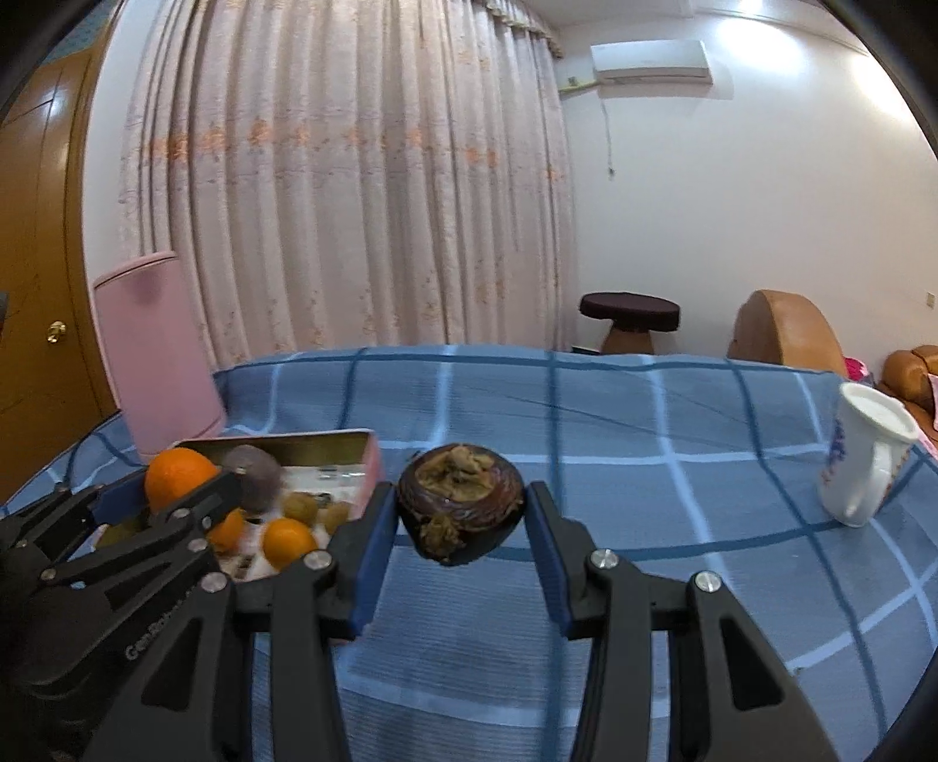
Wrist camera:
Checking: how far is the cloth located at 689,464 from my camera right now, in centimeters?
about 26 cm

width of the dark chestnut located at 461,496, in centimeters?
about 4 cm

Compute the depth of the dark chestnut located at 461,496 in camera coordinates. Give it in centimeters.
about 11 cm

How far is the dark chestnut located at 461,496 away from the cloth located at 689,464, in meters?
about 0.26 m

